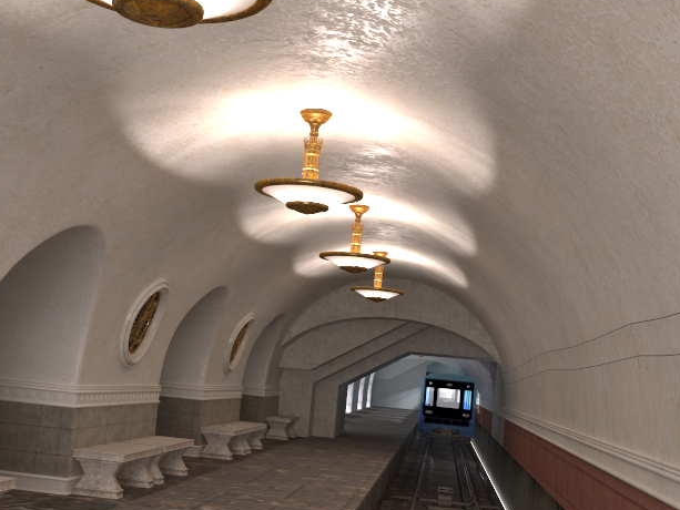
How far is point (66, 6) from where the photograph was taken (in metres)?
6.11

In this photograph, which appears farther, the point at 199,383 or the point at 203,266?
the point at 199,383

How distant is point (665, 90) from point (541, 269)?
611 cm

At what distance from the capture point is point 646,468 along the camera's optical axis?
7.13m

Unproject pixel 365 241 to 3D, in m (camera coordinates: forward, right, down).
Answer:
(17.32, 0.44, -0.24)

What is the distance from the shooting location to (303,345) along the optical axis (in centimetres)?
2427

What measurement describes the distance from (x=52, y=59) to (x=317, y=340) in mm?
17969

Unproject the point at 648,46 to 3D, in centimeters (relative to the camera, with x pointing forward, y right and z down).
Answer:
(431, 132, -89)

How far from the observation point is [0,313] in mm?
11055

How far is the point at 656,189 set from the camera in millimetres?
5381

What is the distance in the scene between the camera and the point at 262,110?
29.7 feet

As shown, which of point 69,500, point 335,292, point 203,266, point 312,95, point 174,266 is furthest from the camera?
point 335,292

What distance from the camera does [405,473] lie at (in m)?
28.4

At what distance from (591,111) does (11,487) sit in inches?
217

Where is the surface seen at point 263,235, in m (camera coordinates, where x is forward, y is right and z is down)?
(14.57, -1.14, -0.29)

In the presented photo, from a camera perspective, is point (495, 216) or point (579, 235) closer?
point (579, 235)

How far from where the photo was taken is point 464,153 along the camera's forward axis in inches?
350

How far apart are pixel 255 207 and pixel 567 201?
239 inches

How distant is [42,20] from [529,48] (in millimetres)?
2998

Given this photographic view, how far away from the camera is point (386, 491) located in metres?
22.6

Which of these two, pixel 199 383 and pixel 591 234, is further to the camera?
pixel 199 383

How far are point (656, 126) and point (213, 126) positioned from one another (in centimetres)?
519

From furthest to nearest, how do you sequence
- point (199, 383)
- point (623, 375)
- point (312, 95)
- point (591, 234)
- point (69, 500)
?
point (199, 383)
point (69, 500)
point (312, 95)
point (623, 375)
point (591, 234)
